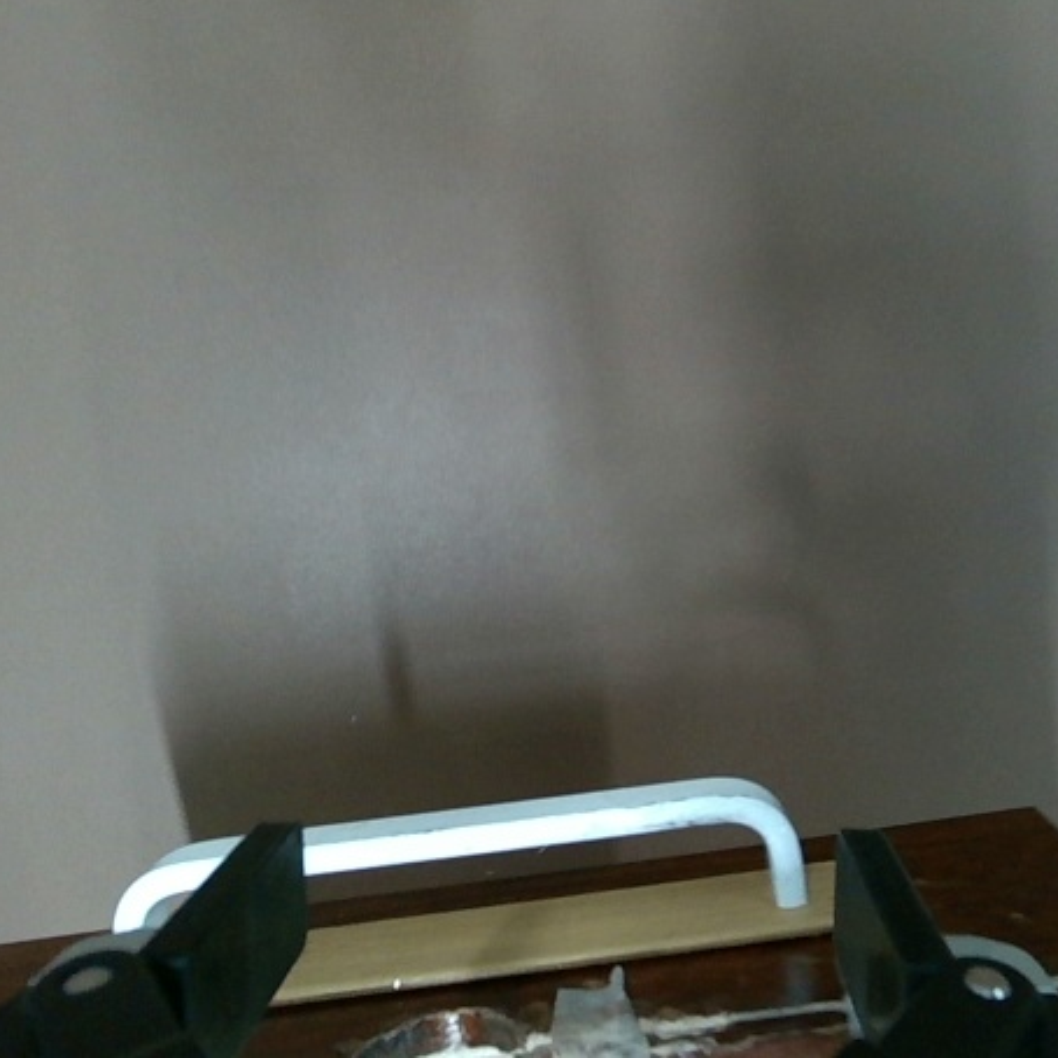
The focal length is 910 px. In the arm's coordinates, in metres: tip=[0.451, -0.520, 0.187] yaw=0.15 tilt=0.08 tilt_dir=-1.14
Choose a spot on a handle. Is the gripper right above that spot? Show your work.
Handle: pixel (471, 835)
Where the gripper would land: (592, 583)
Error right in the image ~ -0.028 m
Error up in the image ~ -0.027 m
Image right, in the arm's axes = (cos(yaw), sin(yaw)) = (cos(0.15), sin(0.15)) = (0.989, 0.149)
Image up, in the arm's axes = (-sin(yaw), cos(yaw)) = (-0.149, 0.989)
Move = error right * image right + error up * image up = -0.028 * (0.989, 0.149) + (-0.027) * (-0.149, 0.989) = (-0.024, -0.031) m
Goal = tip + move = (0.451, -0.520) + (-0.024, -0.031) = (0.427, -0.551) m
Length of the move = sqrt((-0.024)**2 + (-0.031)**2) = 0.039 m
Lined up (within 0.02 m)? 0.039 >= 0.02, so no
